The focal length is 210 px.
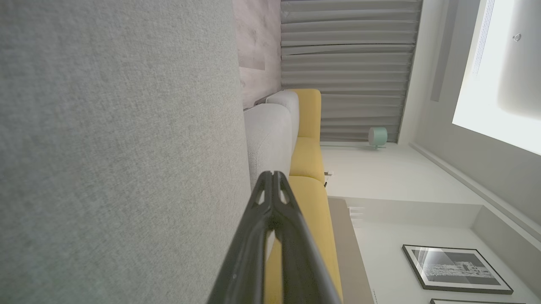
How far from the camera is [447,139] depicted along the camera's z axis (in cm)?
218.8

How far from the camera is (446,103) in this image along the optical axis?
218.2 centimetres

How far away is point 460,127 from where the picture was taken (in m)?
2.02

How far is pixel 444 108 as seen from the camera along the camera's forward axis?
2214 millimetres

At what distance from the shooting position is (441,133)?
7.419 ft

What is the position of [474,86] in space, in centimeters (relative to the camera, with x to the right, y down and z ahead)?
(189.7, -69.7, 181.7)

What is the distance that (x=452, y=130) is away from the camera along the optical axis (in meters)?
2.11

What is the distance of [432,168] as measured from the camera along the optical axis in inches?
87.46

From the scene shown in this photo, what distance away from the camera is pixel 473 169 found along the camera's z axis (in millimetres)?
1889

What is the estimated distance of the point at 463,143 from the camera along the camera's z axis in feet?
6.54
